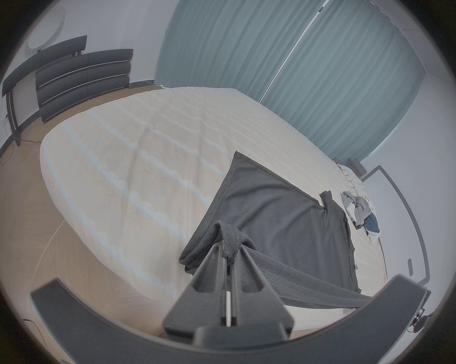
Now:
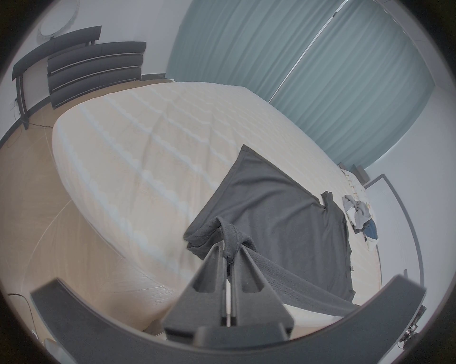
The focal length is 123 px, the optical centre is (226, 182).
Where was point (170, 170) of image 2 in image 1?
[159, 189]
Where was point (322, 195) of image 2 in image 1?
[321, 195]
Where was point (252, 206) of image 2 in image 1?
[249, 219]
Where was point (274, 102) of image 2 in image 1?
[265, 102]
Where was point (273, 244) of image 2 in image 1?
[273, 258]
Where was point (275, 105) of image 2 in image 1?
[266, 105]
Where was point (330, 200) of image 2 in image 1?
[330, 199]
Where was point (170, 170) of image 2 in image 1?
[158, 189]
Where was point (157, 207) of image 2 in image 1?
[147, 232]
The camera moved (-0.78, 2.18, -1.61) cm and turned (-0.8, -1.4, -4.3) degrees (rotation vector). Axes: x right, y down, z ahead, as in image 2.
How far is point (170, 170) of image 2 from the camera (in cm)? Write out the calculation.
Match in image 1: (158, 189)
Lens distortion: too large to triangulate
Depth by eye ≈ 20.4 cm
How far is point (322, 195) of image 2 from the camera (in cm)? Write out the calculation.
Match in image 1: (321, 195)
Lens distortion: too large to triangulate
Depth by eye ≈ 42.6 cm
